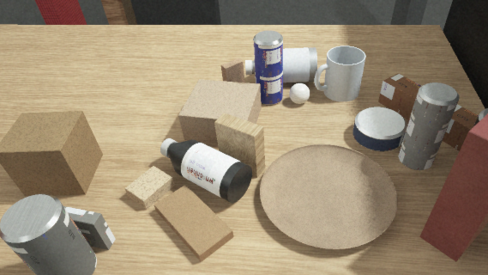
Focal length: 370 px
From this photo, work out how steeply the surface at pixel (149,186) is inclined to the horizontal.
0 degrees
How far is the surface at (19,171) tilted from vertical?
0 degrees
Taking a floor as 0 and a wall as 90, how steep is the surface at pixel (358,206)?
0 degrees
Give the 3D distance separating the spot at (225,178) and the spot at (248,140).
3 inches
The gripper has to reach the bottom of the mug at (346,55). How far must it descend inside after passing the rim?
3 inches
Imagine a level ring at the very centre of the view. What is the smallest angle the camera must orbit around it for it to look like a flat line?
41 degrees
